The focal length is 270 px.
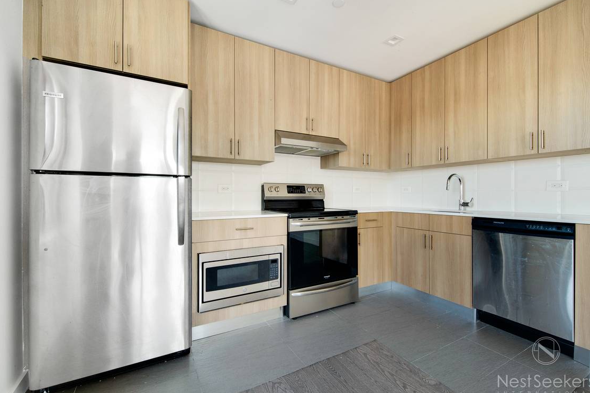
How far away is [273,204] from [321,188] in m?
0.66

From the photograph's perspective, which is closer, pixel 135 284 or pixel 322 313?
pixel 135 284

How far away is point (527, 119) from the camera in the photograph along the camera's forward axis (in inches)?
84.6

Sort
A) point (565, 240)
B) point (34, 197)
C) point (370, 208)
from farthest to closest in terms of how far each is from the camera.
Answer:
1. point (370, 208)
2. point (565, 240)
3. point (34, 197)

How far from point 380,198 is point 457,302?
65.4 inches

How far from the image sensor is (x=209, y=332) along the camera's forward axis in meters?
2.09

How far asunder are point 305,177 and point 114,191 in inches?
77.4

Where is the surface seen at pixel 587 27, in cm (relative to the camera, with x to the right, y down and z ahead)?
(201, -116, 184)

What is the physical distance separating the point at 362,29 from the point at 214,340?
9.19 ft

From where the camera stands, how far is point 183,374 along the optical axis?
5.33 feet

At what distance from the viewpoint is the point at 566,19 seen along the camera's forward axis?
193cm

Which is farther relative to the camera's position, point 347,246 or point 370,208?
point 370,208

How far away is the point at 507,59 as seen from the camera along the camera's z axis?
2.25m

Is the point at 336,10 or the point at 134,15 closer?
the point at 134,15

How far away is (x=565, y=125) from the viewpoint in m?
1.95

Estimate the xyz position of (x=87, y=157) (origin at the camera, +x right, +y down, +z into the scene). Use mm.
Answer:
(-1136, -212, 1487)

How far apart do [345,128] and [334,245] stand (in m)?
1.32

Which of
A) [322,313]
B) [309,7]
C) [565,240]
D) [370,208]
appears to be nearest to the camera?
[565,240]

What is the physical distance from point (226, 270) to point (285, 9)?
206cm

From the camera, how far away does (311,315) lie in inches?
96.5

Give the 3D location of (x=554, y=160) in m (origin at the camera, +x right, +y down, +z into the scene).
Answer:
(2.21, -0.30, 2.26)

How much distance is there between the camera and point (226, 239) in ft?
6.92

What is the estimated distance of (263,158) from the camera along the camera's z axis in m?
2.51
